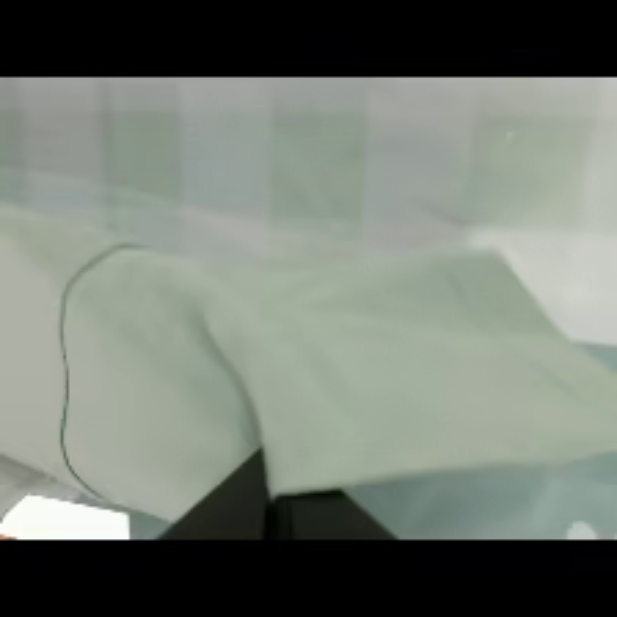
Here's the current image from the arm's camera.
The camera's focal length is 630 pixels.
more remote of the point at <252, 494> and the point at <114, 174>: the point at <114, 174>
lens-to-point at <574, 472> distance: 27 cm
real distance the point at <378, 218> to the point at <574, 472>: 13 cm
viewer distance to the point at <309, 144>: 26 cm
